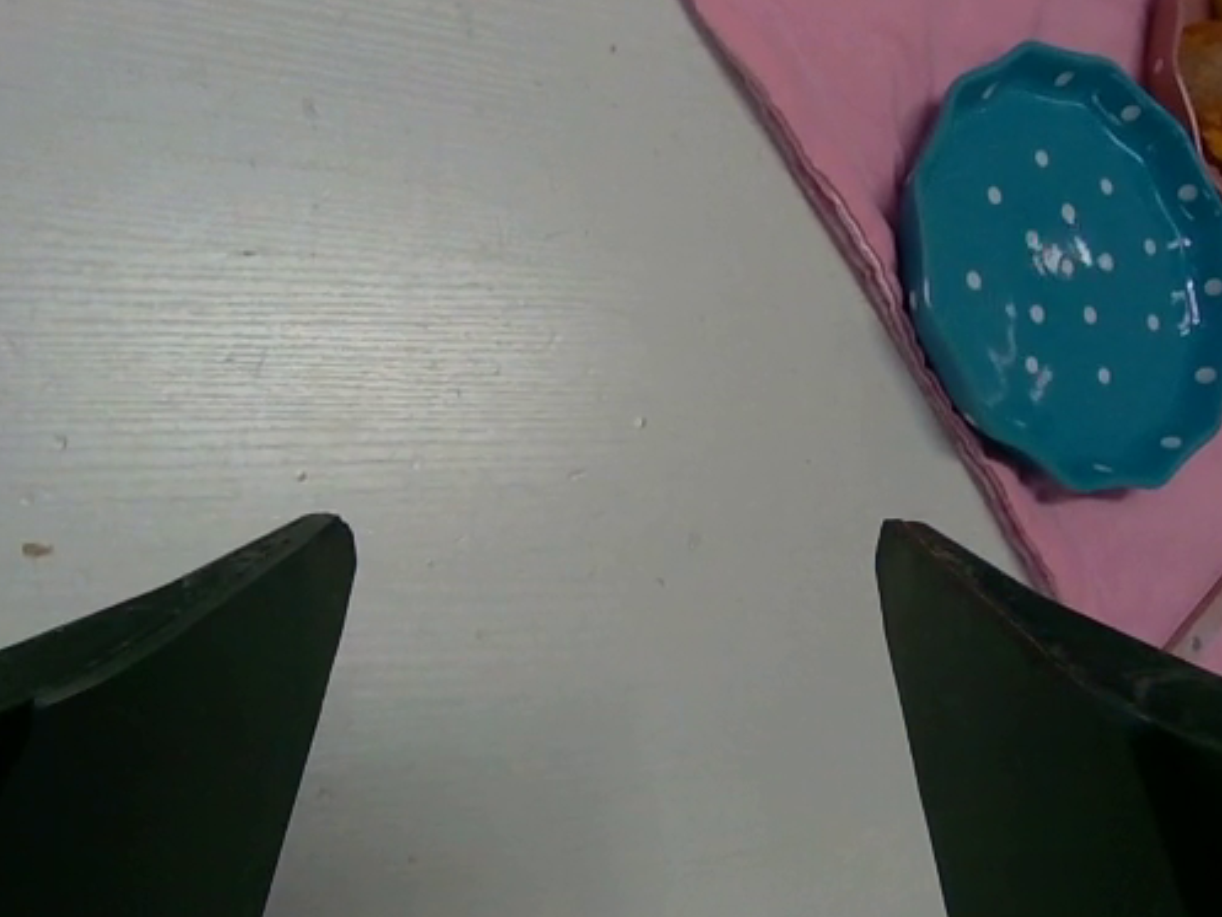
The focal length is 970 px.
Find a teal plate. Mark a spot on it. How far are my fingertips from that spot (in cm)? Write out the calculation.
Where the fingertips would meet: pixel (610, 538), depth ≈ 14.9 cm
Teal plate: pixel (1065, 234), depth ≈ 42.8 cm
Ahead = object depth - fingertip depth = 42.8 - 14.9 = 27.9 cm
Right of the fingertips ≈ 19.3 cm
Down from the fingertips ≈ -10.4 cm
Distance = √(ahead² + right² + down²) = √(27.9² + 19.3² + (-10.4)²) = 35.5 cm
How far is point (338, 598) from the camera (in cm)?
14.6
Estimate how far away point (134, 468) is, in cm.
27.2
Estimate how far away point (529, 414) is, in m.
0.323
